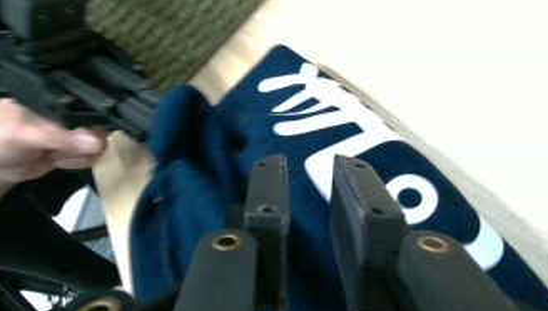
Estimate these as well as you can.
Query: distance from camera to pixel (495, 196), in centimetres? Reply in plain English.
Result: From the viewpoint of this photo, pixel (495, 196) is 16.2 centimetres away.
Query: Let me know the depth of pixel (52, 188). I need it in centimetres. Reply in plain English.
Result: The distance from the camera to pixel (52, 188) is 129.2 centimetres.
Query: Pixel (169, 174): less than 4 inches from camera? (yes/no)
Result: No.
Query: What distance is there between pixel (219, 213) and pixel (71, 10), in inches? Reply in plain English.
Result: The 3D distance between pixel (219, 213) and pixel (71, 10) comes to 6.6 inches.
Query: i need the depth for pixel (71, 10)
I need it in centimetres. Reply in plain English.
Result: Pixel (71, 10) sits 23.2 centimetres from the camera.
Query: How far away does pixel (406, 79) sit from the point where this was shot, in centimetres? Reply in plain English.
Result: Pixel (406, 79) sits 21.6 centimetres from the camera.
